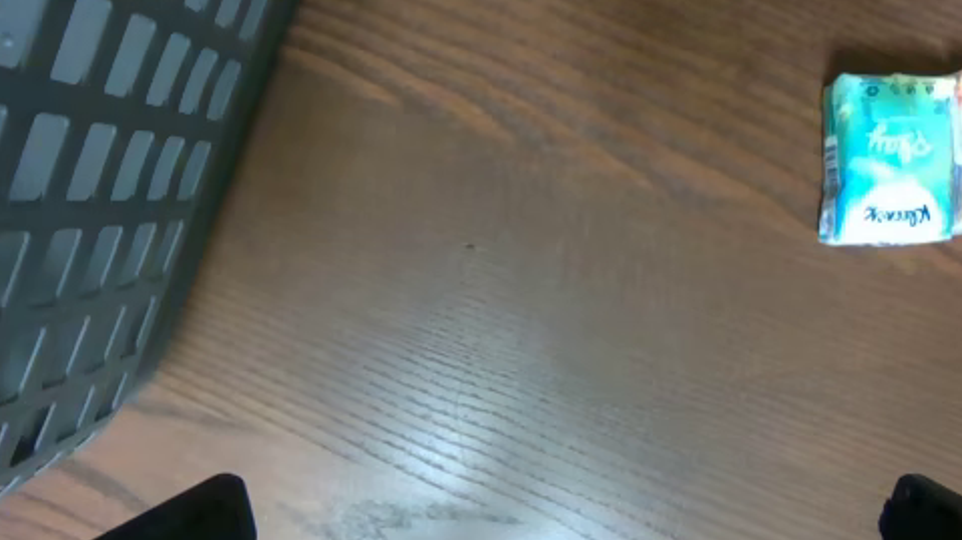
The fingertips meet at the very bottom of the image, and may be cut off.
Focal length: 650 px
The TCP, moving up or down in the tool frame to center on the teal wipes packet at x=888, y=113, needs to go 0.6 in up.
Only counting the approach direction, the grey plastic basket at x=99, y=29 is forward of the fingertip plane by 5.0 in.
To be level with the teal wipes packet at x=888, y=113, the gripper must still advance 8.5 in.
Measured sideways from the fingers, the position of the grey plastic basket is 5.2 in left.
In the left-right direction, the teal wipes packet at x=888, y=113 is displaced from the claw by 5.6 in right.
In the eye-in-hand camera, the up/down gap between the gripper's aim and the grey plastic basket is 2.2 in up.
